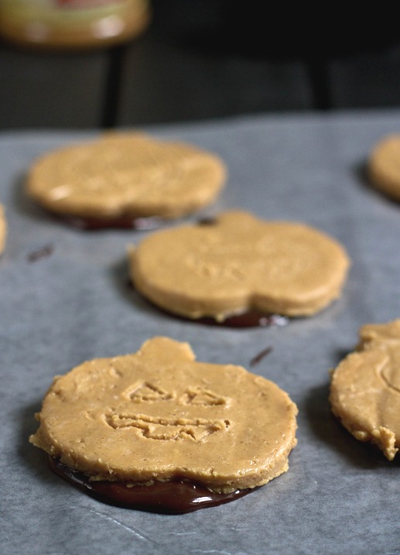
Can u tell how long the pumpkin-shaped cookie @ (x=238, y=268) is
I need it in centimetres. around 7.1 cm
How much length does the carved smile imprint @ (x=167, y=426) have (centimetres)? around 3.2 cm
Need to know how long the tan colored dough @ (x=167, y=420) is before moving on. I need it in centimetres. around 6.8 cm
How long is the triangle eye imprint @ (x=146, y=393) from one end to the other (centimetres)? around 1.4 cm
how long the melted chocolate under cookie @ (x=148, y=493) in real life
I need it in centimetres. around 5.2 cm
depth from camera for the carved smile imprint @ (x=167, y=426)
I need it in centimetres. around 34.2 cm
